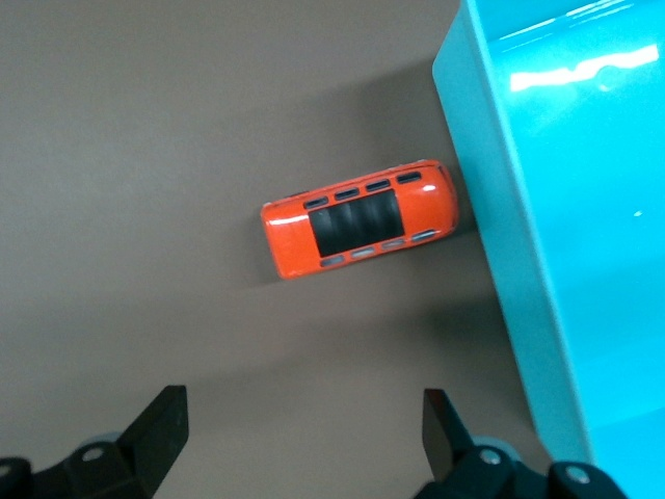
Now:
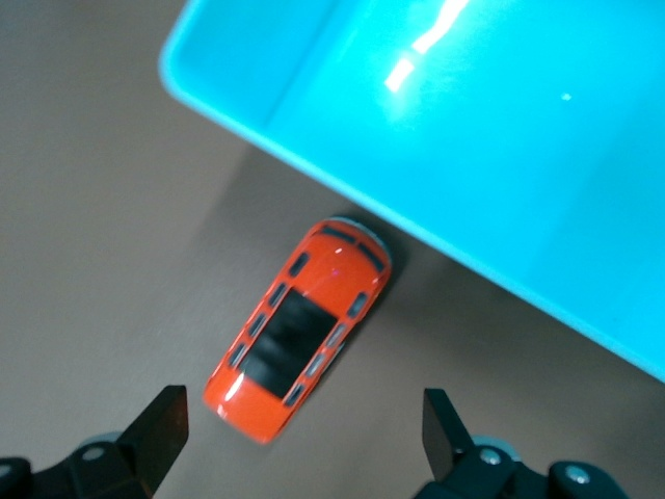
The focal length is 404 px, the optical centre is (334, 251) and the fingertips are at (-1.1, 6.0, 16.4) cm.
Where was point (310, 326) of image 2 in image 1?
[384, 224]
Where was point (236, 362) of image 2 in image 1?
[310, 208]
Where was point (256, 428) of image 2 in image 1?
[285, 259]
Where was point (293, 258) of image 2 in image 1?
[405, 170]
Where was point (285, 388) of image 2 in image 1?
[330, 251]
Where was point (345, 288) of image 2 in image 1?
[425, 218]
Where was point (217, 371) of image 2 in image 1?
[286, 201]
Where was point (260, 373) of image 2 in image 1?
[322, 228]
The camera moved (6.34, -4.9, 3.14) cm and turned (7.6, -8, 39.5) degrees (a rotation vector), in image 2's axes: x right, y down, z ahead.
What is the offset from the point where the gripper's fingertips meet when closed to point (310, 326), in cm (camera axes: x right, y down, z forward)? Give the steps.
Match in image 1: (384, 224)
Lens distortion: small
Corrected for the turn = (384, 224) rotated by (-7.6, 8, -39.5) degrees = (426, 228)
Parallax in x = 426 - 310 = 116 px
Pixels from centre = 426 - 334 = 92 px
Depth = (focal length · move right - pixels from centre · move ahead) / parallax = (404 · 6.34 - 92 · 3.14) / 116 = (2561.36 - 288.88) / 116 = 2272.48 / 116 = 19.6 cm
Right of the camera = (x - centre x) · depth / focal length = (310 - 334) · 19.6 / 404 = -1.2 cm
Down from the camera = (y - centre y) · depth / focal length = (326 - 251) · 19.6 / 404 = 3.6 cm
Offset = (right, down, depth) - fingertips = (-1.2, 3.6, 19.6) - (-1.1, 6.0, 16.4) = (-0.1, -2.4, 3.2) cm
Between the fingers? no
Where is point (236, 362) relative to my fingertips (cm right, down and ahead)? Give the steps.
Match in image 1: (310, 208)
Lens distortion: small
Corrected for the turn = (310, 208) rotated by (-7.6, 8, -39.5) degrees = (358, 264)
Parallax in x = 358 - 236 = 122 px
Pixels from centre = 358 - 334 = 24 px
Depth = (focal length · move right - pixels from centre · move ahead) / parallax = (404 · 6.34 - 24 · 3.14) / 122 = (2561.36 - 75.36) / 122 = 2486 / 122 = 20.4 cm
Right of the camera = (x - centre x) · depth / focal length = (236 - 334) · 20.4 / 404 = -4.9 cm
Down from the camera = (y - centre y) · depth / focal length = (362 - 251) · 20.4 / 404 = 5.6 cm
Offset = (right, down, depth) - fingertips = (-4.9, 5.6, 20.4) - (-1.1, 6.0, 16.4) = (-3.8, -0.4, 4.0) cm
Between the fingers? no
